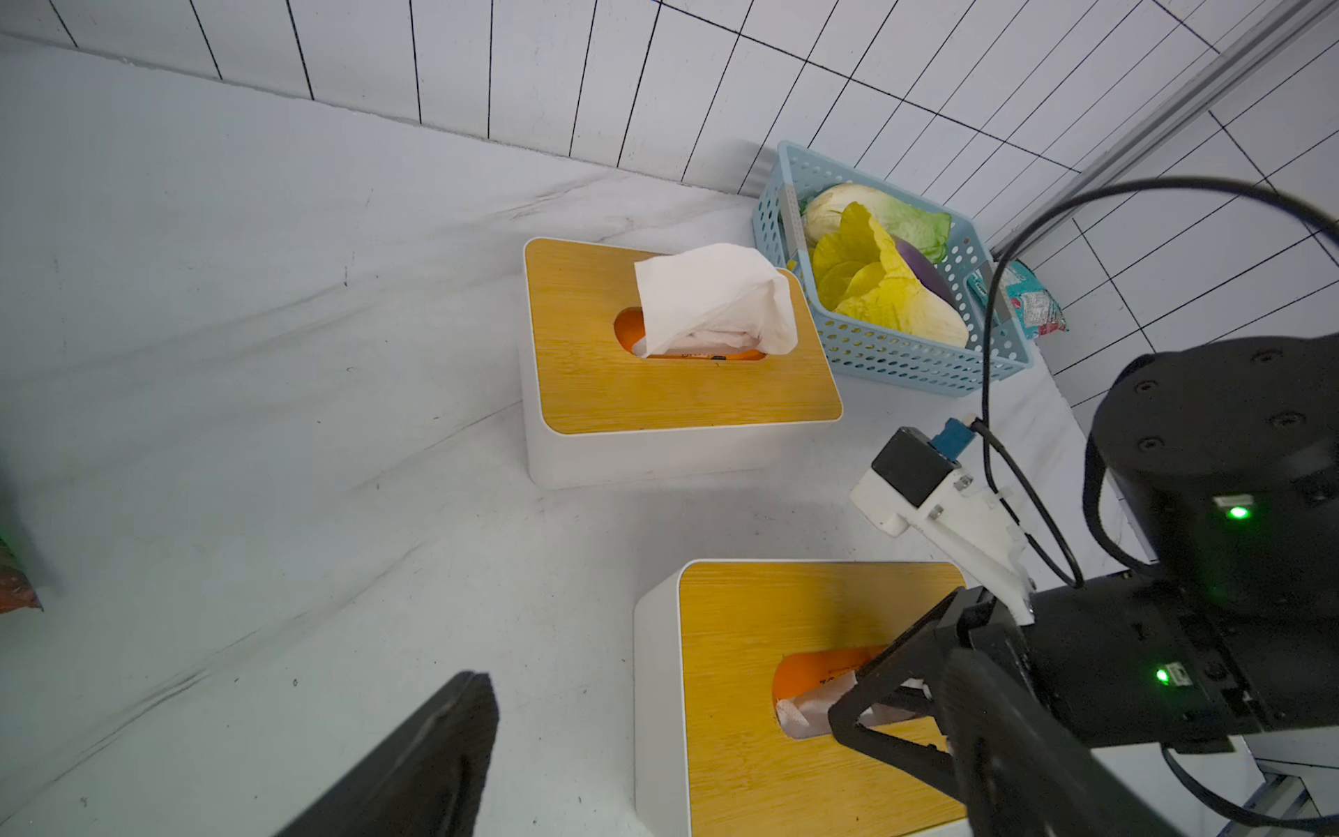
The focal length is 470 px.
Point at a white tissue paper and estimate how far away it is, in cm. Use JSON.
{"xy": [713, 291], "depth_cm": 26.0}
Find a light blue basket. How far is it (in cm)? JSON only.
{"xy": [872, 353], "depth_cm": 45.5}
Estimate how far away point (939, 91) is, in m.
0.53
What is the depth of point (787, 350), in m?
0.32
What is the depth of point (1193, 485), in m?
0.13
